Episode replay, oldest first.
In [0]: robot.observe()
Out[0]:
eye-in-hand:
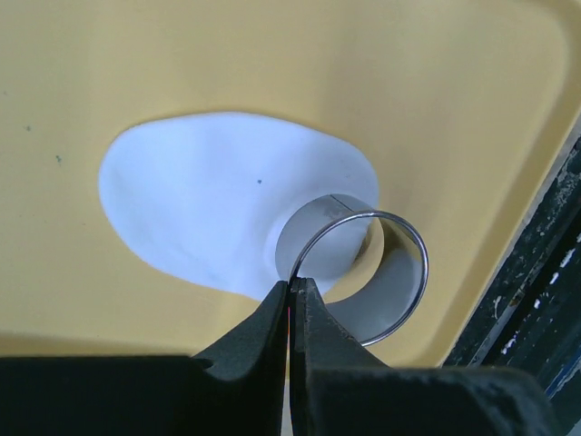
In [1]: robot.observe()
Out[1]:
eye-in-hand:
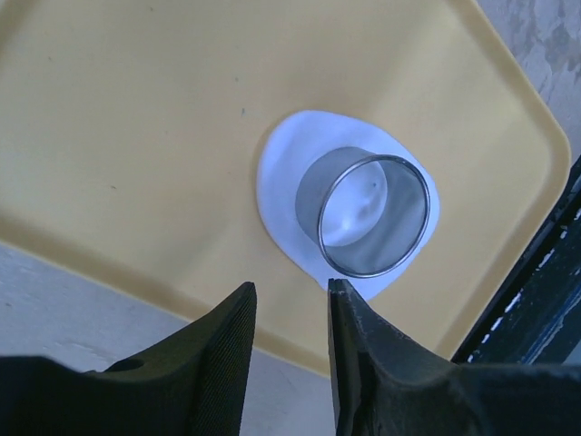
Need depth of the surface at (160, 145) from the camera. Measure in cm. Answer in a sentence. The surface at (160, 145) has a depth from the camera of 17.8cm.
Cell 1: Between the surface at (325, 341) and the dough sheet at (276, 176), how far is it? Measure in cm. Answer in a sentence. The Euclidean distance from the dough sheet at (276, 176) to the surface at (325, 341) measures 11.2cm.
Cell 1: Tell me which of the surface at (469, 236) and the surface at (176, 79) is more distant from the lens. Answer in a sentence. Of the pair the surface at (469, 236) and the surface at (176, 79), the one farther out is the surface at (469, 236).
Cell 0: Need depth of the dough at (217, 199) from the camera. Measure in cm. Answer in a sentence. The photo places the dough at (217, 199) at a depth of 17.6cm.
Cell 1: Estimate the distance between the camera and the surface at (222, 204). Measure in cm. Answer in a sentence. From the look of it, the surface at (222, 204) is 19.5cm from the camera.
